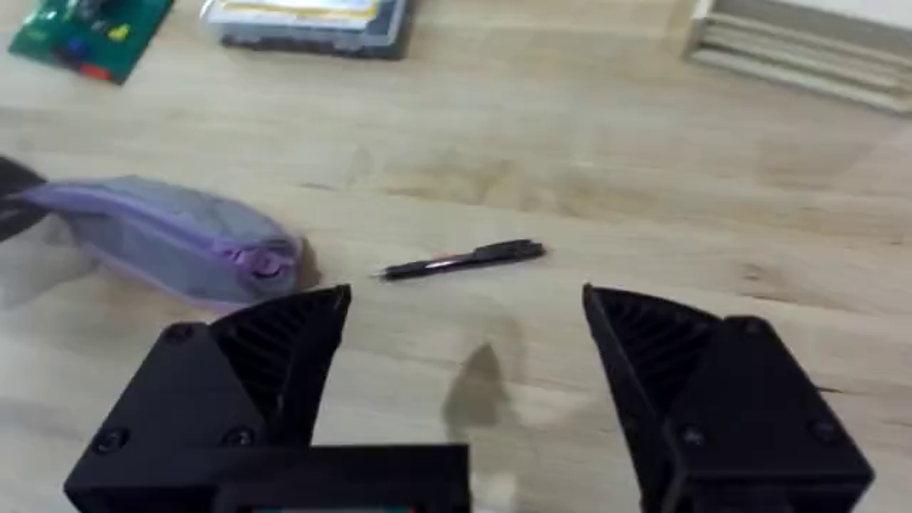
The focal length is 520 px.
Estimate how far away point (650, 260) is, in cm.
40.2
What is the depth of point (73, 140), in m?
0.520
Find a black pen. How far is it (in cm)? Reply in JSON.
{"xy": [520, 250], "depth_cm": 41.1}
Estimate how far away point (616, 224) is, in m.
0.414
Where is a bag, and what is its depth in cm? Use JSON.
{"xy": [175, 234], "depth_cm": 37.5}
